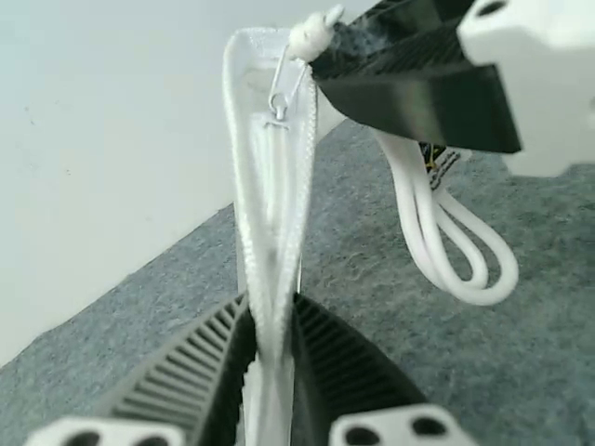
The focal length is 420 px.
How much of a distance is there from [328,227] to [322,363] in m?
0.293

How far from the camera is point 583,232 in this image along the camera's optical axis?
0.241 m

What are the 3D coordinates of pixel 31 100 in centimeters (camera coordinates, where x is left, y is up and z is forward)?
(24.1, 11.5, 38.0)

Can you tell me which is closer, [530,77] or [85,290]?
[530,77]

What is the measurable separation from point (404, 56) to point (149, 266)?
1.476 ft

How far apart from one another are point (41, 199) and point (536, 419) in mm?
463

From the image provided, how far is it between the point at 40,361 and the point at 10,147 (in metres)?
0.237

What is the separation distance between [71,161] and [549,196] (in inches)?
16.85

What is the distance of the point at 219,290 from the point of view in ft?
1.350

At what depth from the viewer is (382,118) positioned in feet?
0.397

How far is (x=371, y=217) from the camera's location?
36.0 cm

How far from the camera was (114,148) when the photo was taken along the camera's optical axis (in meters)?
0.449

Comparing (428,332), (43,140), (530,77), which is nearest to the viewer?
(530,77)

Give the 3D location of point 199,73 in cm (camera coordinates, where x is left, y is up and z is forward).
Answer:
(10.7, 16.7, 45.7)

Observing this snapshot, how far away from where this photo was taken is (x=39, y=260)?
47.0 centimetres

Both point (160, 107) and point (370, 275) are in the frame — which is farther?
point (160, 107)

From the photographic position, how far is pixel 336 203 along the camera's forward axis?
406 millimetres

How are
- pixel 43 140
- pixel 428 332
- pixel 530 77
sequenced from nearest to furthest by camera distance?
pixel 530 77 → pixel 428 332 → pixel 43 140

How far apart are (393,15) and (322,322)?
100 mm

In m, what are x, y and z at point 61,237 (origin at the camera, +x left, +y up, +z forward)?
(0.263, -0.011, 0.470)

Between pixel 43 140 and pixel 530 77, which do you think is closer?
pixel 530 77

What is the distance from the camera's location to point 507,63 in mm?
83

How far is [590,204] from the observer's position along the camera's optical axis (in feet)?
0.820
